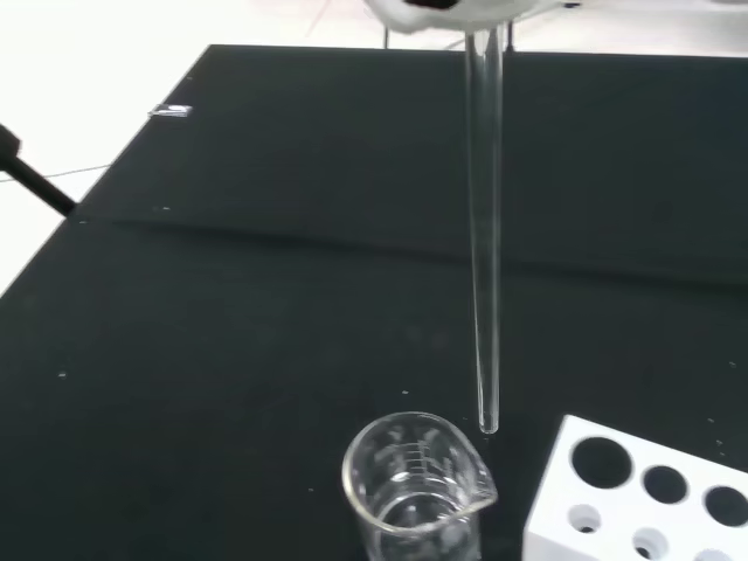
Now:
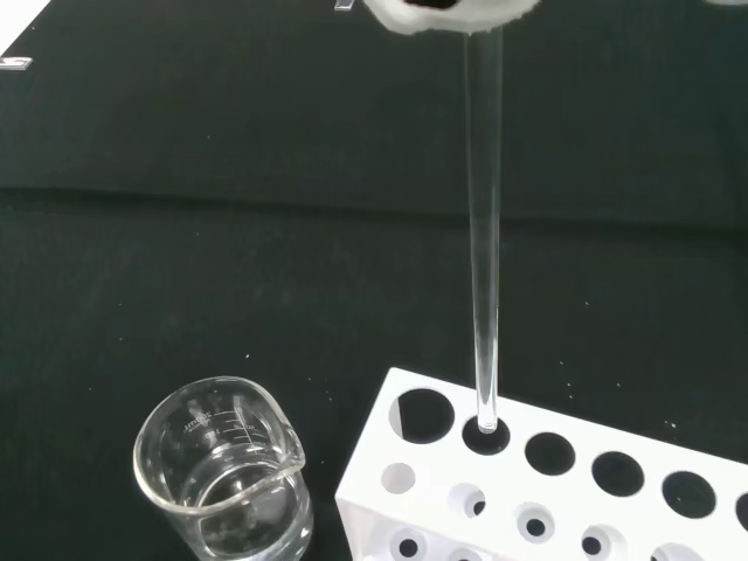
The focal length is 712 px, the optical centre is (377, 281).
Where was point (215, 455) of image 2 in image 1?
[396, 480]
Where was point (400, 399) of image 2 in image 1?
[579, 444]
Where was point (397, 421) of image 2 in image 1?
[576, 465]
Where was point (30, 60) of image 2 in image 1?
[190, 107]
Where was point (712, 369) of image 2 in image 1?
out of view
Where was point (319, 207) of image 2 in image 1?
[464, 256]
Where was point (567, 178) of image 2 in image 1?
[706, 239]
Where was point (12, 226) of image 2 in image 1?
[185, 259]
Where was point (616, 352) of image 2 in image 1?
out of view
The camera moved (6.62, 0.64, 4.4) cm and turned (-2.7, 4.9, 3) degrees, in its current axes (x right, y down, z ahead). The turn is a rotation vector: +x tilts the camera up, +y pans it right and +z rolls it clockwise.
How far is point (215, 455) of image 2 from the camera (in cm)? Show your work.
Match in image 1: (396, 480)
Lens distortion: small
Corrected for the turn = (396, 480) rotated by (2.7, -4.9, -3) degrees = (345, 445)
Shift in x = 345 - 215 = 130 px
Pixels from centre = 345 - 377 = -32 px
Depth = (focal length × move right - pixels from centre × move ahead) / shift = (712 × 6.62 - (-32) × 4.4) / 130 = (4713.44 - (-140.8)) / 130 = 4854.24 / 130 = 37.3 cm
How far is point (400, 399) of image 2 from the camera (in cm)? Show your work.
Match in image 1: (579, 444)
Lens distortion: small
Corrected for the turn = (579, 444) rotated by (2.7, -4.9, -3) degrees = (520, 397)
Shift in x = 520 - 400 = 120 px
Pixels from centre = 520 - 377 = 143 px
Depth = (focal length × move right - pixels from centre × move ahead) / shift = (712 × 6.62 - 143 × 4.4) / 120 = (4713.44 - 629.2) / 120 = 4084.24 / 120 = 34.0 cm
